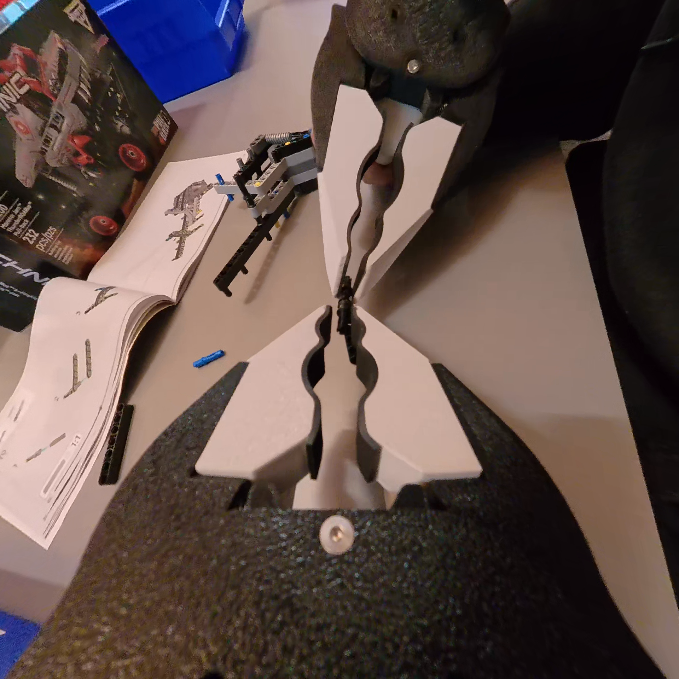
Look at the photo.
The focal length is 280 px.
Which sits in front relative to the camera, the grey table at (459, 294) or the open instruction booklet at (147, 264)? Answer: the grey table
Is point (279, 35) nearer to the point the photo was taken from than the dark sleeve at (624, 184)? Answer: no
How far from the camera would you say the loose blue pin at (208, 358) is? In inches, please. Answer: 8 inches
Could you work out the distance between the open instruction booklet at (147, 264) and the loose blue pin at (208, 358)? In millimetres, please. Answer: 143 millimetres
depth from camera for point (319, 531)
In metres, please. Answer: 0.05 metres
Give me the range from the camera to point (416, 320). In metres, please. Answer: 0.19 metres
